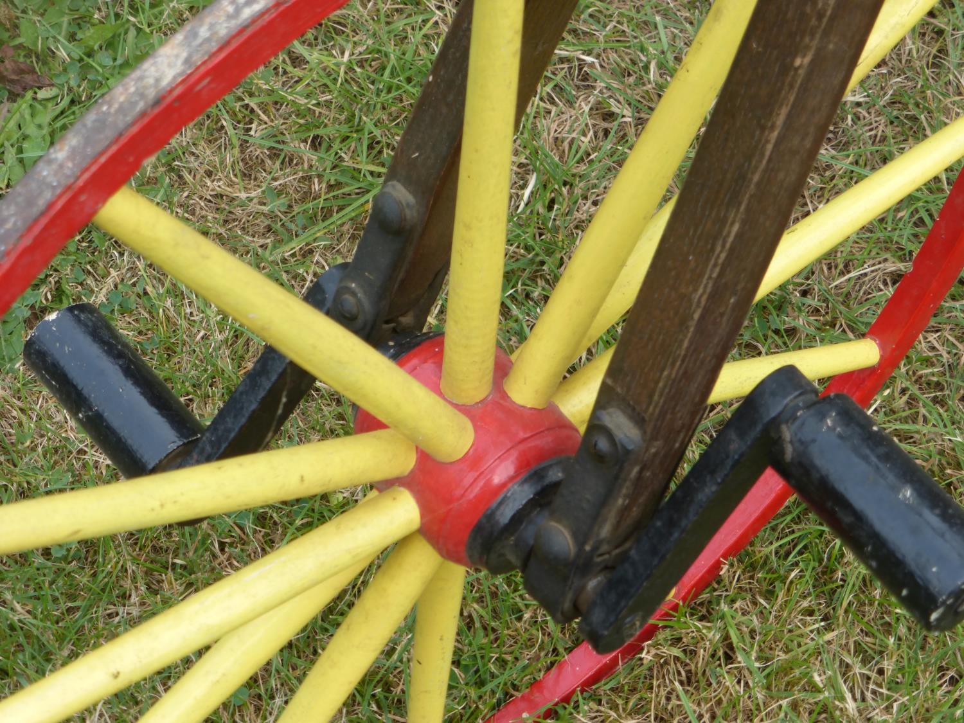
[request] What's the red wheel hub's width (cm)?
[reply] about 9.9 centimeters
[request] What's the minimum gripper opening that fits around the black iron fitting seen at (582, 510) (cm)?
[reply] about 2.9 centimeters
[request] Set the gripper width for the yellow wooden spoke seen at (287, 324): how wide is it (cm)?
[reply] about 2.3 centimeters
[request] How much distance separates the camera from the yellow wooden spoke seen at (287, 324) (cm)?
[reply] about 76.0 centimeters
